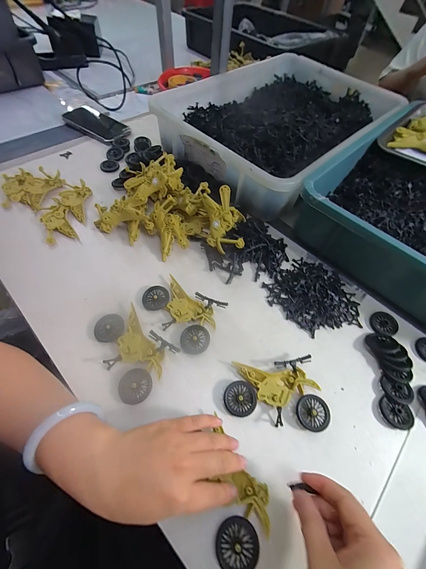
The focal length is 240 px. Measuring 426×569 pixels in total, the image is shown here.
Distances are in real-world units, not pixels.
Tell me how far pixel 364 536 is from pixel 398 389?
0.185 metres

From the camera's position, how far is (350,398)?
29.4cm

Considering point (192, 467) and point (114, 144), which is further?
point (114, 144)

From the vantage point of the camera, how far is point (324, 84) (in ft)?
2.073

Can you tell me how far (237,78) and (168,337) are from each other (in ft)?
2.053

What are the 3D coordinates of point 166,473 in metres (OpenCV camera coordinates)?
(-0.038, 0.151, 0.190)

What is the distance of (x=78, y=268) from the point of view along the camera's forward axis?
36.6 centimetres

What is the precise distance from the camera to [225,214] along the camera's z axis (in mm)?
362

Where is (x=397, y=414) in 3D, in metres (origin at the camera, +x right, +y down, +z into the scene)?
(0.219, 0.154, 0.282)

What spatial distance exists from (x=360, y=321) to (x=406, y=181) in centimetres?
29.5

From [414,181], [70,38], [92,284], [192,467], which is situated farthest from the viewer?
[70,38]

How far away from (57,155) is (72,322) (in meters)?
0.398

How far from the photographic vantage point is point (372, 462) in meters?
0.259

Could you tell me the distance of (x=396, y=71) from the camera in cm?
77.8

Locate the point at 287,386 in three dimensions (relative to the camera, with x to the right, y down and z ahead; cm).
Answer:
(9.0, 12.3, 28.9)

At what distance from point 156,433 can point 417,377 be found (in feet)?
1.092

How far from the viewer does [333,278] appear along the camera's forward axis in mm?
383

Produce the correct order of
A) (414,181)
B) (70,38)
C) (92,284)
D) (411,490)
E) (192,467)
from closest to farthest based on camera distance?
(192,467)
(411,490)
(92,284)
(414,181)
(70,38)

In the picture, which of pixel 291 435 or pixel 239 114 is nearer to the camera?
pixel 291 435

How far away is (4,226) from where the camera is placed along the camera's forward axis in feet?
1.304

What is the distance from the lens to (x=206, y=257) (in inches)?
15.57

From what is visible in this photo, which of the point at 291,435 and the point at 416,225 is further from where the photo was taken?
the point at 416,225

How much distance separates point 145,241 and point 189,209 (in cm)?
9.4
